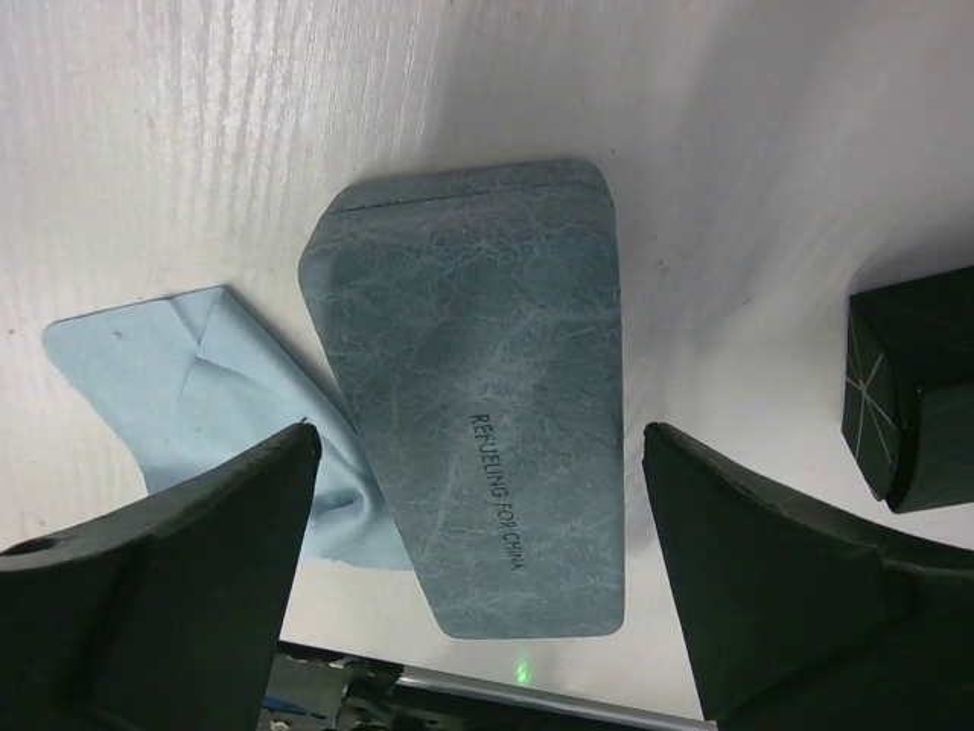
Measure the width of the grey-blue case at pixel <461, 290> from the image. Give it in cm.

6.3 cm

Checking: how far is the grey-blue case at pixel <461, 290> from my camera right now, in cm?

11.9 cm

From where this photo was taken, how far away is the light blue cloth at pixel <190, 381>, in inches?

7.3 in

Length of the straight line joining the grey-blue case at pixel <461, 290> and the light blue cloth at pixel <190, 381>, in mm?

112 mm

